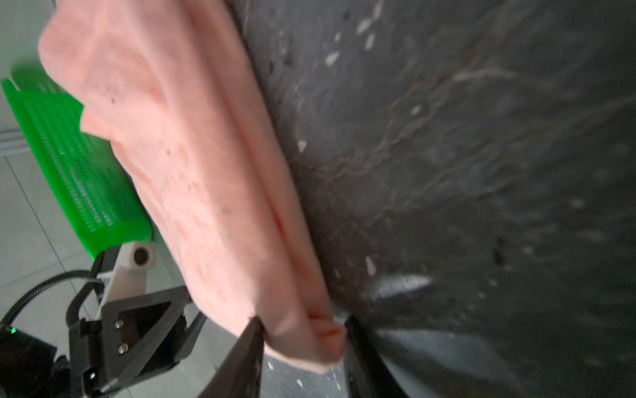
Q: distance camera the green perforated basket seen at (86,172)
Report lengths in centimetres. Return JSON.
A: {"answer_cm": 40.2}
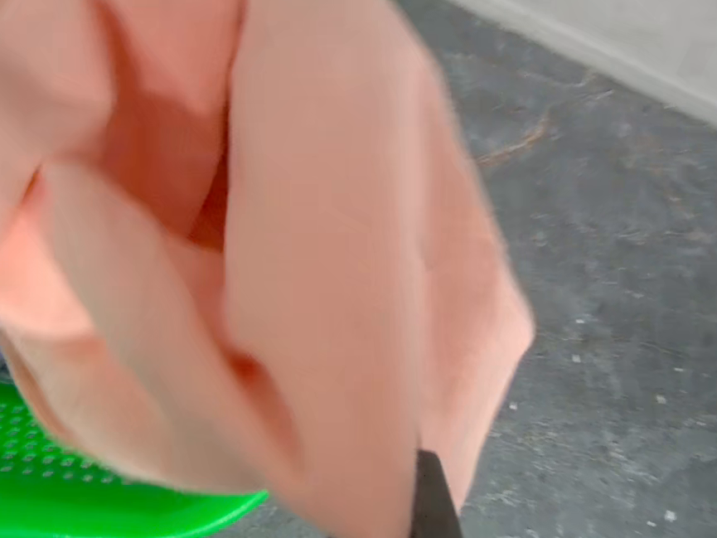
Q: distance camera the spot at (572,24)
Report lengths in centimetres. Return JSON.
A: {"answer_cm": 42.9}
